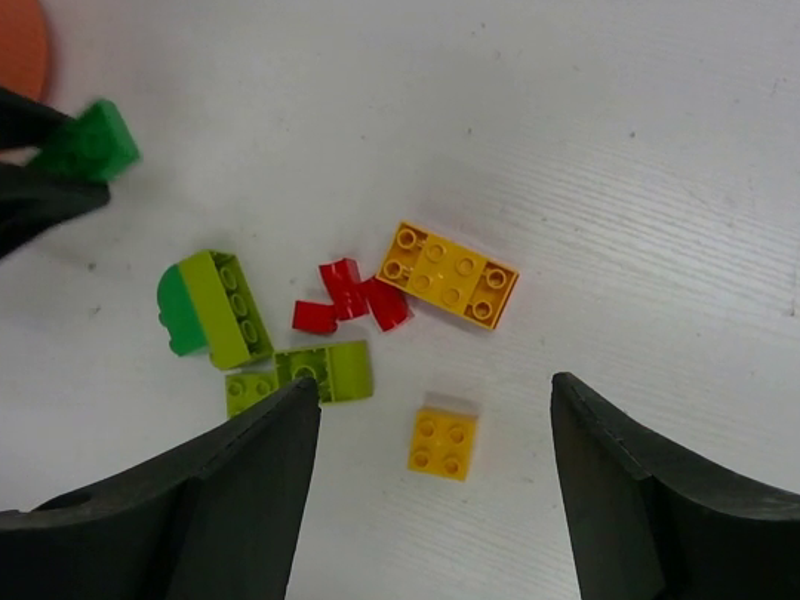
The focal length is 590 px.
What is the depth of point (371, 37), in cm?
32.9
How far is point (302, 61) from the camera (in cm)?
33.5
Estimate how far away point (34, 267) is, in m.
0.358
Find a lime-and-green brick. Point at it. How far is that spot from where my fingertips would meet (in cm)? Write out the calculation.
Where the fingertips would meet: pixel (434, 388), depth ≈ 14.9 cm
Lime-and-green brick: pixel (338, 366), depth ≈ 31.0 cm
Ahead = object depth - fingertip depth = 31.0 - 14.9 = 16.1 cm
Right of the fingertips ≈ -5.6 cm
Down from the fingertips ≈ 0.9 cm
Total distance = √(ahead² + right² + down²) = √(16.1² + (-5.6)² + 0.9²) = 17.1 cm
